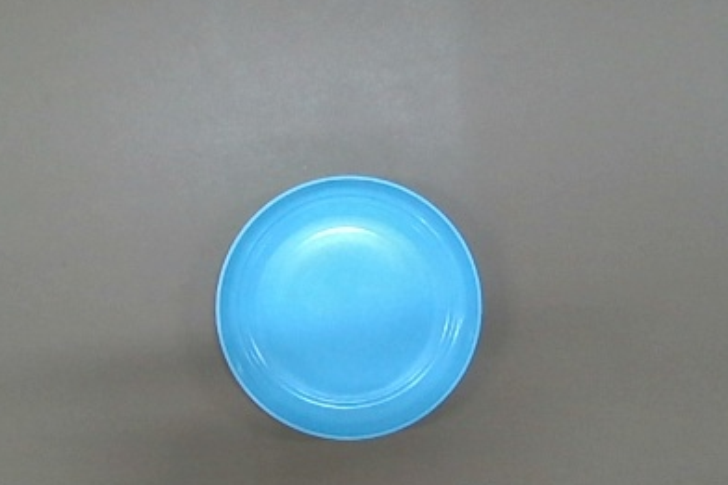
Question: Guess how far the blue plate is from the lens.
Answer: About 22 inches

Question: Quick check: width of the blue plate?
Answer: About 8 inches

